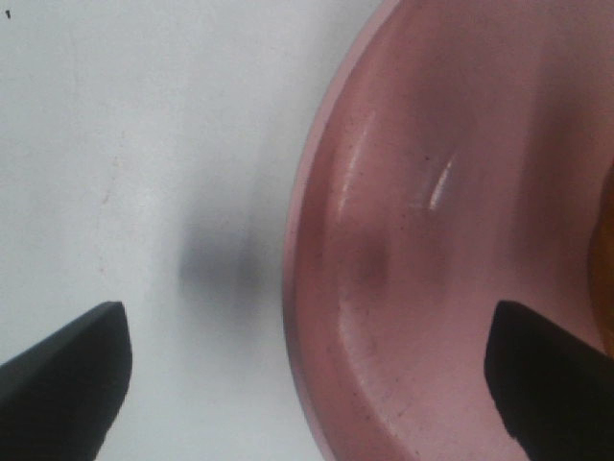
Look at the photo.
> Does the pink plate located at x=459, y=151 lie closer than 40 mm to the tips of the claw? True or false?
False
